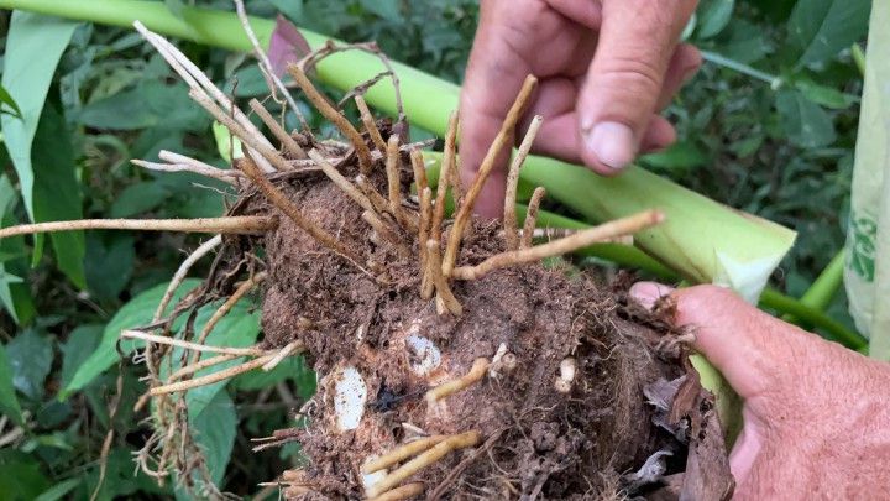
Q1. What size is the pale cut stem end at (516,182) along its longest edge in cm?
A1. I make the pale cut stem end at (516,182) about 3.8 centimeters.

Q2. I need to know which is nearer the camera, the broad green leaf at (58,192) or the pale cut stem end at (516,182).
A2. Should be the pale cut stem end.

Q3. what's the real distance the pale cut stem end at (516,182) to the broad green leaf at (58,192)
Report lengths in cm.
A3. It comes to 24.5 centimeters.

